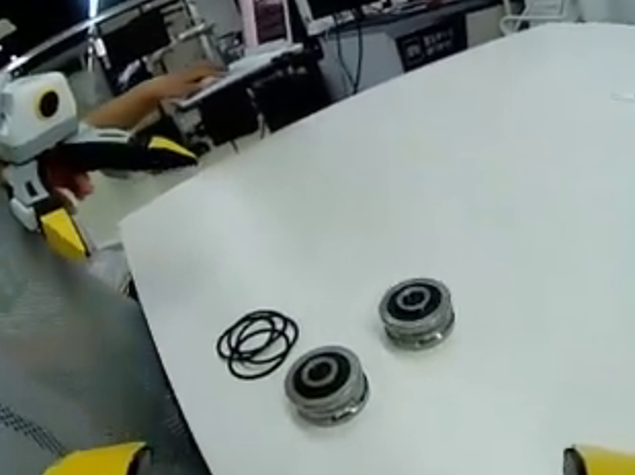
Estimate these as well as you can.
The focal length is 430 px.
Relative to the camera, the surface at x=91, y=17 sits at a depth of 4.41 metres.
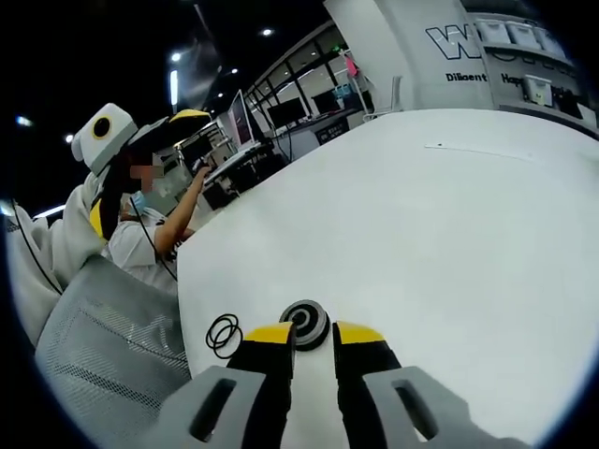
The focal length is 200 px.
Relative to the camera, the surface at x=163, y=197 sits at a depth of 3.98 metres.
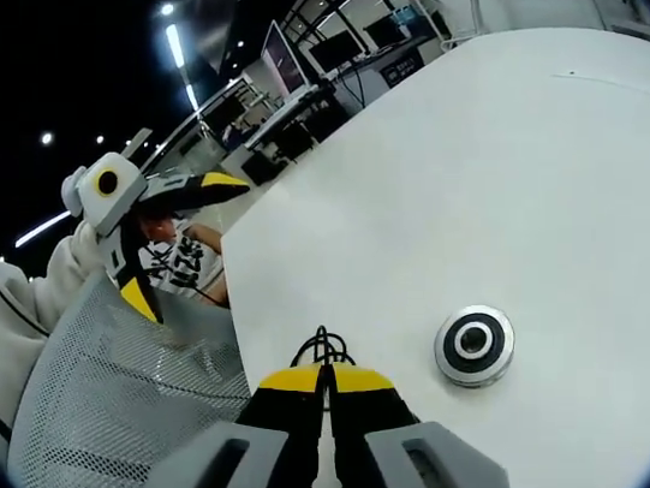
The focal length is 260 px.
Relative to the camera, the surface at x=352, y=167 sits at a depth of 0.36 metres.
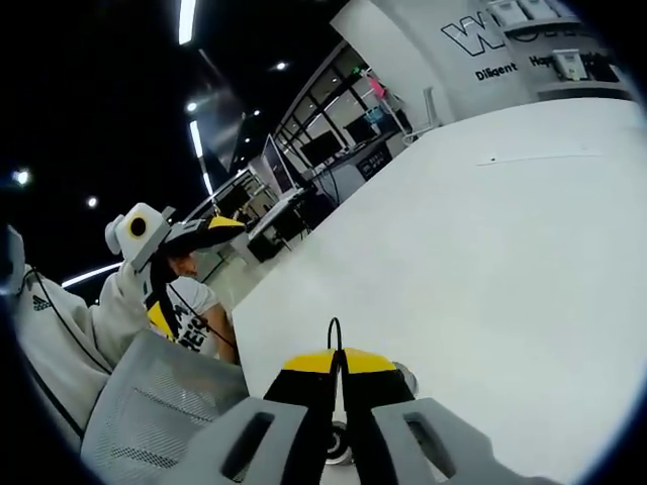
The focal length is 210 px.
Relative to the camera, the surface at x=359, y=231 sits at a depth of 0.45 metres.
